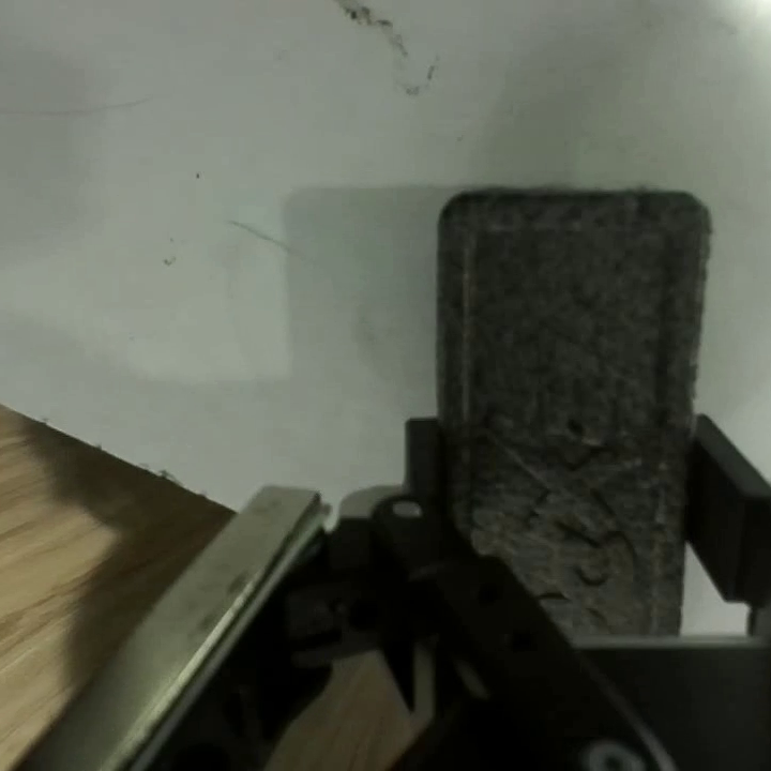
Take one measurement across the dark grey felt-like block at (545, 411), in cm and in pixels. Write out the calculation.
True size ≈ 4.7 cm
Endpoints: (438, 410), (693, 414)
Size in pixels = √((693 - 438)² + (414 - 410)²) = 255 px
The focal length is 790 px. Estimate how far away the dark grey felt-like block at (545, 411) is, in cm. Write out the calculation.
Depth = focal length · true size / size in pixels = 790 · 4.7 / 255 = 14.6 cm
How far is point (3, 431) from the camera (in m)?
0.723
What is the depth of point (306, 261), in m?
0.194
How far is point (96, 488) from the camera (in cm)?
71.3
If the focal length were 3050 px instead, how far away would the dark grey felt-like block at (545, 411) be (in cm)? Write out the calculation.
Depth = focal length · true size / size in pixels = 3050 · 4.7 / 255 = 56.2 cm
